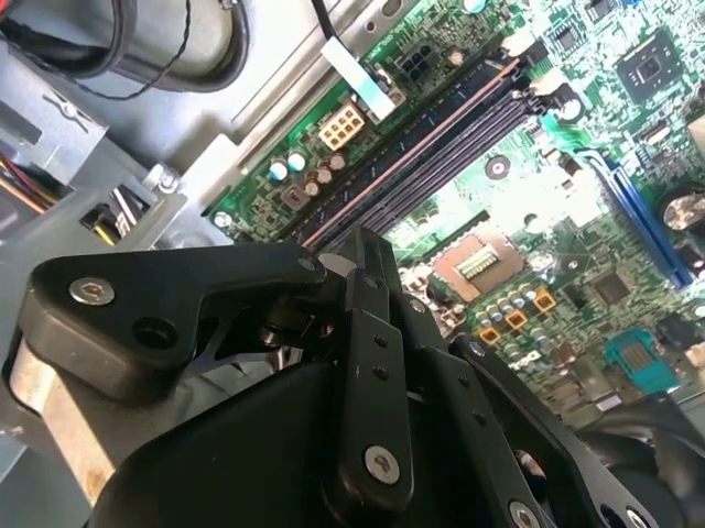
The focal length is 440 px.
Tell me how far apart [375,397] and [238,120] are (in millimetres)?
175

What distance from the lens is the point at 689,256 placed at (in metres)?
0.23

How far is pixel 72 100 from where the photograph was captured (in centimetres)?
15.2

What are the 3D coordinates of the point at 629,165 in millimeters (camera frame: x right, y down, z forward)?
(134, -47, 208)

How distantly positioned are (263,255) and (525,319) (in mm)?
192

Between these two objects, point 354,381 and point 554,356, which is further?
point 554,356

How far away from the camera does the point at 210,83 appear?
0.20m

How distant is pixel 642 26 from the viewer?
176mm

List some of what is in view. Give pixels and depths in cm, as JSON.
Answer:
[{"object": "thin strip", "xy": [418, 147], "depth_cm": 16.9}]

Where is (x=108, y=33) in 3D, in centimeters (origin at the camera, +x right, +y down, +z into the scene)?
(-10.6, -10.0, 18.7)

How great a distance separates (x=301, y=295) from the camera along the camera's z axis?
10.9cm

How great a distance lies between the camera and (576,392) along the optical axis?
28.0 centimetres

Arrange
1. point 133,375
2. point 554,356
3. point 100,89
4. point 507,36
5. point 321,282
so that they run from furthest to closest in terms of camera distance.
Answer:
point 554,356 > point 100,89 > point 507,36 > point 321,282 > point 133,375

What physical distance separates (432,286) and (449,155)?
77 mm

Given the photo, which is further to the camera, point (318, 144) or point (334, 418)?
point (318, 144)

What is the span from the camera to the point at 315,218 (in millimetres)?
202

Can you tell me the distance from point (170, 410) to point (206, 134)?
175mm

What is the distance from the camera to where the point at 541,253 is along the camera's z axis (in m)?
0.23
